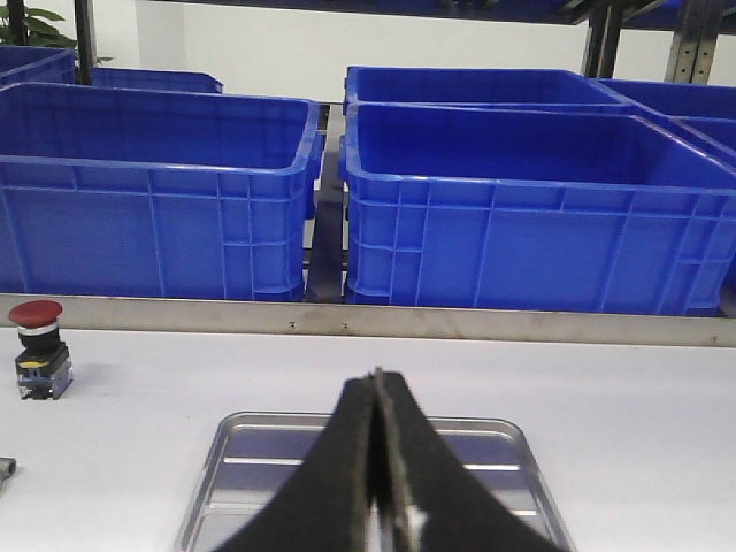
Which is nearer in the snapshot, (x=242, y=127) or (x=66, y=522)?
(x=66, y=522)

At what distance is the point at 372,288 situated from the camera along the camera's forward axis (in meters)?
0.609

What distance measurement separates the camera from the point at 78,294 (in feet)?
1.963

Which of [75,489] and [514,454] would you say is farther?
[514,454]

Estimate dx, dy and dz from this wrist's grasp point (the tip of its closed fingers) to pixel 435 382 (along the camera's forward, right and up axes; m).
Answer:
(0.416, 0.063, -0.080)

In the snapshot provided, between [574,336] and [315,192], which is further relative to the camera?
[315,192]

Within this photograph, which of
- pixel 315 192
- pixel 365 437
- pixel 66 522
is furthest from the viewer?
pixel 315 192

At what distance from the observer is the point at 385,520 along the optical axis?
93 millimetres

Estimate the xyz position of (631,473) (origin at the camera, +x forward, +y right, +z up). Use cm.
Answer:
(42.7, 20.0, -15.7)

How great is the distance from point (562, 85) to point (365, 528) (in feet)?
3.813

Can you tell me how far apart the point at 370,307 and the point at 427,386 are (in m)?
0.117

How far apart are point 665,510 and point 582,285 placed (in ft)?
0.863

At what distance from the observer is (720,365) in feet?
1.937

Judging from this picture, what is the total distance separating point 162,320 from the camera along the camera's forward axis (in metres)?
0.601

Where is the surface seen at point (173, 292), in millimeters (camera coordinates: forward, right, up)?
(601, -203, -32)

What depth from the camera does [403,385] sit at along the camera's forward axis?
0.348ft

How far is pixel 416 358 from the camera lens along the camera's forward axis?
0.573 meters

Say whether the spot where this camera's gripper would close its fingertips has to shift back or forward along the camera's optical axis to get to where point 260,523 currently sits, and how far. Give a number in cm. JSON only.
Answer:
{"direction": "back", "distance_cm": 4.9}

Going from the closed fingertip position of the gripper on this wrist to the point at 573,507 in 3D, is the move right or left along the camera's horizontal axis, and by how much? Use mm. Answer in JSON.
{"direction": "right", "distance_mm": 140}

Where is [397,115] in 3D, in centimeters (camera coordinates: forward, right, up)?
(82.4, 4.7, 21.4)

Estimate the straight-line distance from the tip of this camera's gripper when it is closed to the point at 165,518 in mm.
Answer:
307

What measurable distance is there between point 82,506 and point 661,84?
1128mm

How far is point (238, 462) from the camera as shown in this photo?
41.0cm

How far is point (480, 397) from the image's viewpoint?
0.512m

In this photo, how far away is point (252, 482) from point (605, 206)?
0.415m

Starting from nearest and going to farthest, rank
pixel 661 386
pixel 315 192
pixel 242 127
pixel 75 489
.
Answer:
pixel 75 489
pixel 661 386
pixel 242 127
pixel 315 192

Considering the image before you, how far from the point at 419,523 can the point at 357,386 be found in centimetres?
4.2
